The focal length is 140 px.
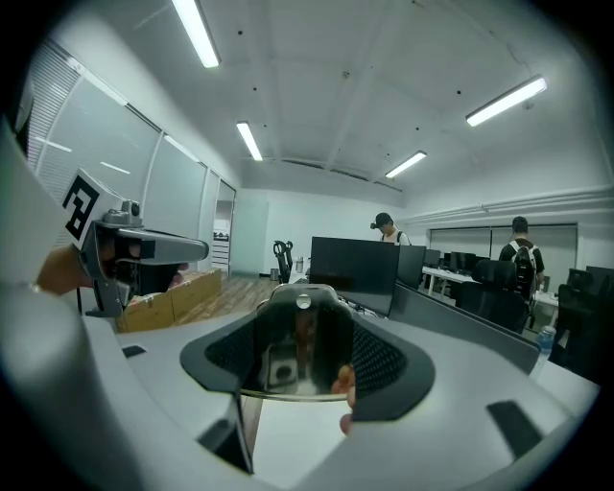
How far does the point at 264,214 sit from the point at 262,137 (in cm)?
198.2

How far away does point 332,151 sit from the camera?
10.222 feet

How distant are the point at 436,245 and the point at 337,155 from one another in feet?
11.55

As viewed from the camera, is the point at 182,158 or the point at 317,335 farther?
the point at 182,158

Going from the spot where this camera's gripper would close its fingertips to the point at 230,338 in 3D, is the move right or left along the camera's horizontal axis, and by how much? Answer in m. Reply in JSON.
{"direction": "left", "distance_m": 0.029}

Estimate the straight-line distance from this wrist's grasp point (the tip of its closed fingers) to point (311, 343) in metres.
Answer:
0.04

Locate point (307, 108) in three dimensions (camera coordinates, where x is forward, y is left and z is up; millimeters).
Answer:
(2093, -23, 2457)

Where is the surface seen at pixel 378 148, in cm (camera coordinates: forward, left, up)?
(274.2, -163.4, 214.9)

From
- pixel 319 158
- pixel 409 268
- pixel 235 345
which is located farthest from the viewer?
pixel 319 158

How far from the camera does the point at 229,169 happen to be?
10.115 ft

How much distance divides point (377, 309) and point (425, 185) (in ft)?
13.55

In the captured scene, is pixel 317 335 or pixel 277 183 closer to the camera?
pixel 317 335

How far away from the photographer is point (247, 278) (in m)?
3.73

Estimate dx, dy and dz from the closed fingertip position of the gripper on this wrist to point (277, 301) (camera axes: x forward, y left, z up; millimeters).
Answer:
(-25, 10, 18)

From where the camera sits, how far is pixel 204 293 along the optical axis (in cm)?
213.7

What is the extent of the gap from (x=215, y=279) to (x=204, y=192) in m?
1.68

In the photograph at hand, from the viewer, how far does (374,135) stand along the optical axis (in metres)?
2.40

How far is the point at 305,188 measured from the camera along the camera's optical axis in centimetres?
394.0

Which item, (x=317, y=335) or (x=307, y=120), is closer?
(x=317, y=335)

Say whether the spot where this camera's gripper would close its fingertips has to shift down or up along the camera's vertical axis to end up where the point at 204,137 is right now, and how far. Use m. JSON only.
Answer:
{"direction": "up", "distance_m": 1.937}

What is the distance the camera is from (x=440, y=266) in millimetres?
2672

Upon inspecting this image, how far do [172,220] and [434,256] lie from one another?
5.12 meters

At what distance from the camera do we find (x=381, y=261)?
66.3 cm

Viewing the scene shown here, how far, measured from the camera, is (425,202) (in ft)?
10.23

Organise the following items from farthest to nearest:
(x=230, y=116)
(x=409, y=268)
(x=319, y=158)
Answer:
(x=319, y=158) → (x=230, y=116) → (x=409, y=268)

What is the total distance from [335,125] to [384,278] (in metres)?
3.08

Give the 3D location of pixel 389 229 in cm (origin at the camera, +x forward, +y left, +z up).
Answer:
(161.4, -100.2, 16.1)
